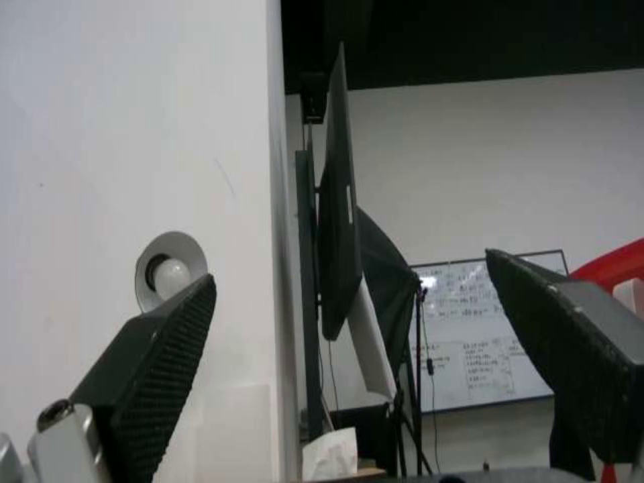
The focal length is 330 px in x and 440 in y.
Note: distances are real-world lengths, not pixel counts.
The Euclidean distance from the spot at <257, 39> to the spot at <493, 229> measures 2.7 m.
The Euclidean distance from the spot at <406, 129> to the spot at <379, 416> measures 2.1 m.
The Euclidean distance from the spot at <263, 158> to the spot at <438, 194> measures 2.5 m.
The spot at <406, 129> has a depth from the camera of 3.3 m.
The spot at <379, 416> lies at roughly 2.5 m from the camera.
